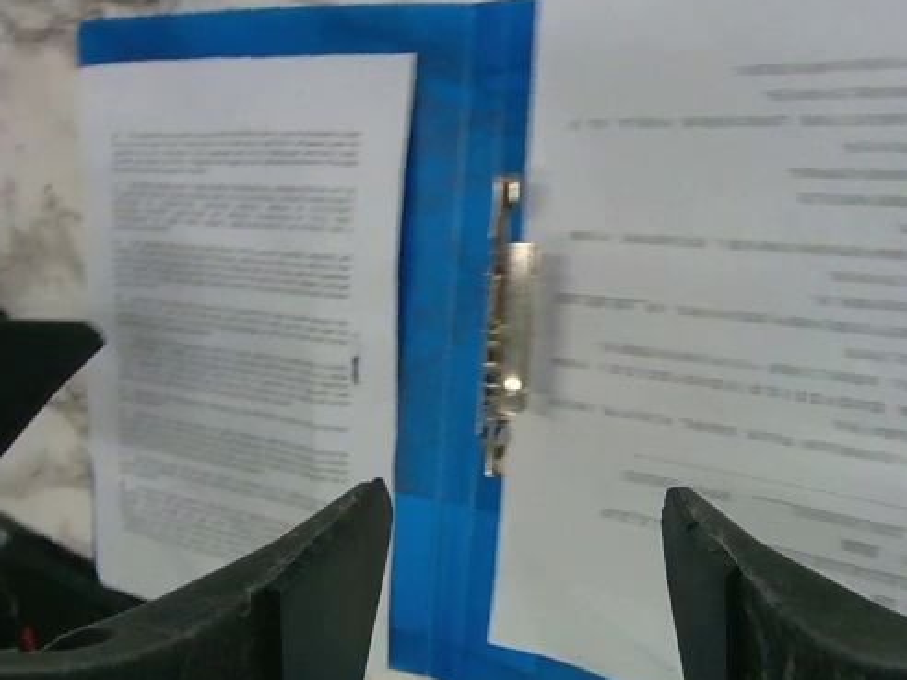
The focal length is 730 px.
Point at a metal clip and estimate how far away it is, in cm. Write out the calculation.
Position in the image: (515, 260)
Edge pixels: (501, 475), (518, 179)
Size in pixels = √((518 − 501)² + (475 − 179)²) = 296 px
Real size ≈ 12.8 cm
Depth = focal length × real size ÷ size in pixels = 730 × 12.8 ÷ 296 = 31.6 cm
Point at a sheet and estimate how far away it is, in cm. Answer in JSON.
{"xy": [244, 177], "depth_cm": 36.4}
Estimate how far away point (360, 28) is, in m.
0.33
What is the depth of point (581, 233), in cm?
29.7
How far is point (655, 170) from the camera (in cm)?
28.2
